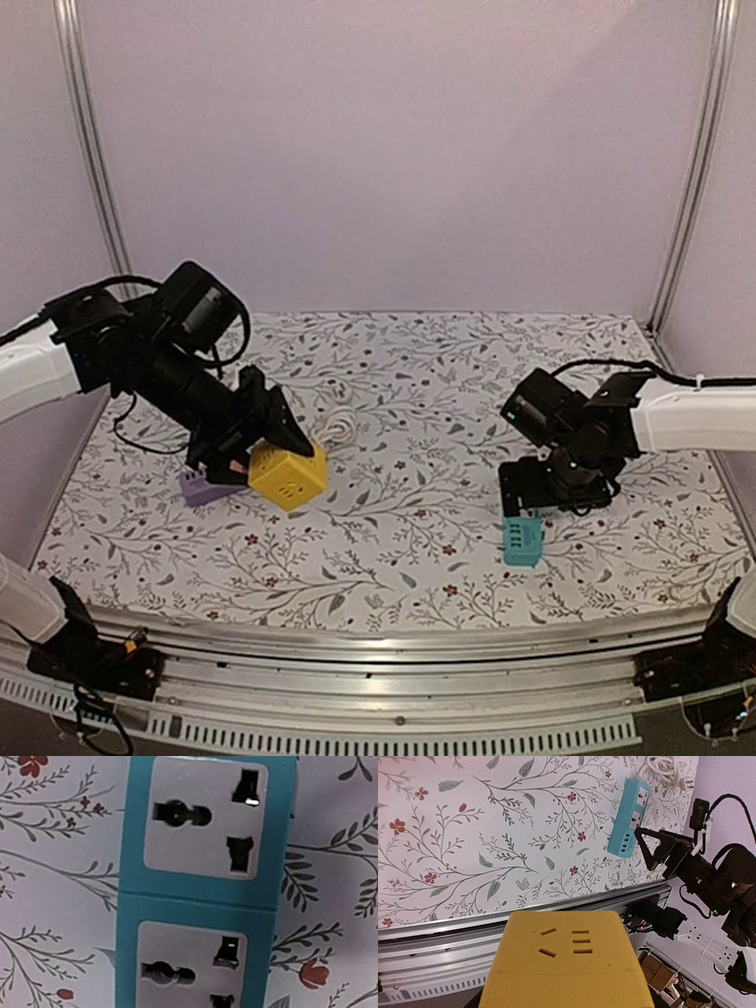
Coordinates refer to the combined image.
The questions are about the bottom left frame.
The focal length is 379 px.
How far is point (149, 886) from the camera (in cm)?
11.0
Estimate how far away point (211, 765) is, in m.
0.106
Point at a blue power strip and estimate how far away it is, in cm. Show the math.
Position in the image: (203, 918)
Edge pixels: (118, 914), (275, 930)
Size in pixels = sqrt((275 - 118)^2 + (930 - 914)^2) = 158 px
Real size: about 4.8 cm
Depth = focal length * real size / size in pixels = 379 * 4.8 / 158 = 11.5 cm
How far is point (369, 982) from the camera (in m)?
0.144
